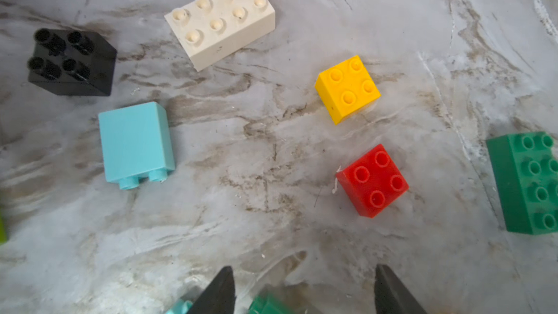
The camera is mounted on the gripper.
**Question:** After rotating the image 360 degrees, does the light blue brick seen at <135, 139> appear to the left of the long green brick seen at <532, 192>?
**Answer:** yes

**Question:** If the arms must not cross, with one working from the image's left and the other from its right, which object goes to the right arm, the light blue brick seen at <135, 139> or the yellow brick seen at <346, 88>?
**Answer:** the yellow brick

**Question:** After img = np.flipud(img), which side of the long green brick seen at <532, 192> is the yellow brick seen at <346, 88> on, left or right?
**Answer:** left

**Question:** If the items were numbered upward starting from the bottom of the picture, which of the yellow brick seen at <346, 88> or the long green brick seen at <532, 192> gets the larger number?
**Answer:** the yellow brick

